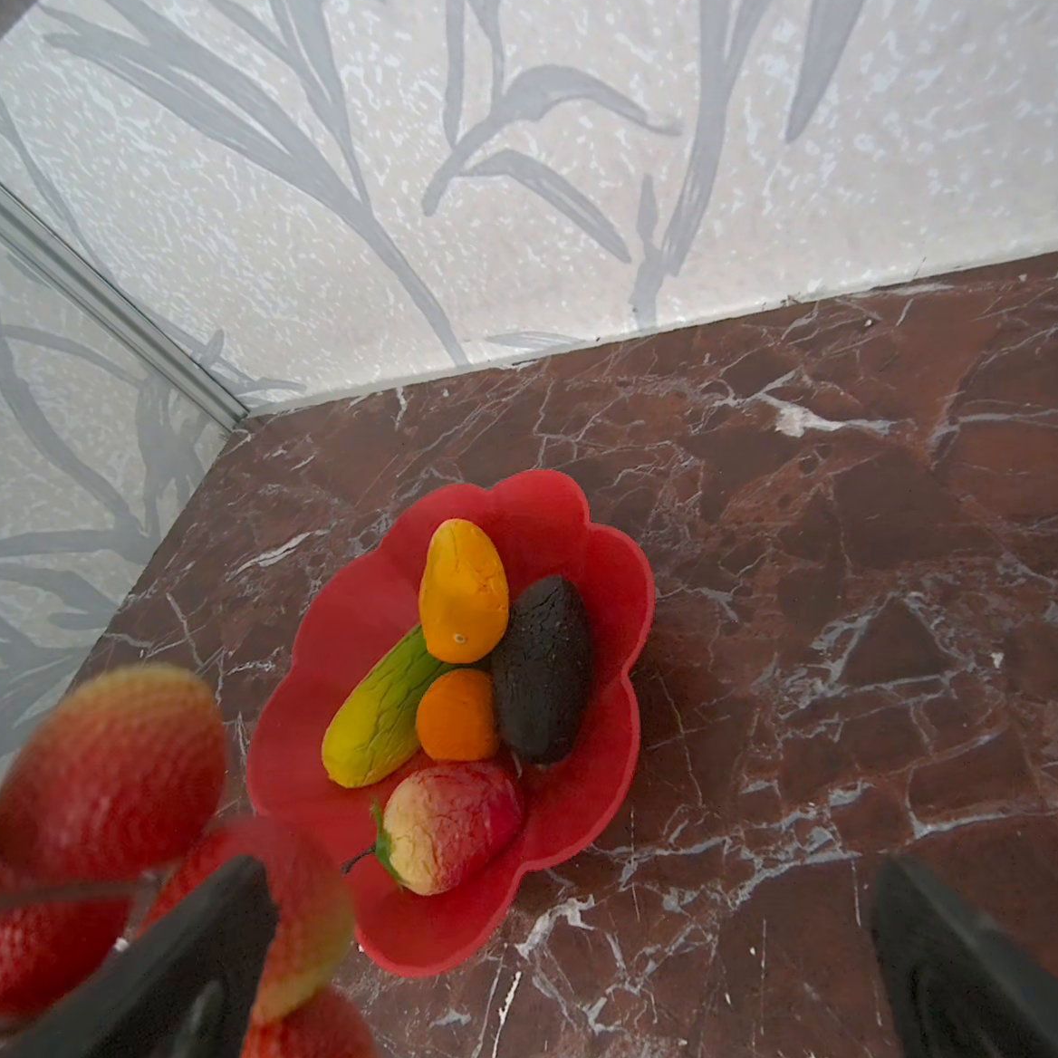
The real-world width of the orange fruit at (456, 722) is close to 4cm.
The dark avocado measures 5cm across.
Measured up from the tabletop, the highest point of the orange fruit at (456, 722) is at 5cm.
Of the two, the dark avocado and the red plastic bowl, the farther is the red plastic bowl.
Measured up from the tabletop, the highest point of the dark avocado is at 5cm.
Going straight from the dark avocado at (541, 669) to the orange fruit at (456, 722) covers 5cm.
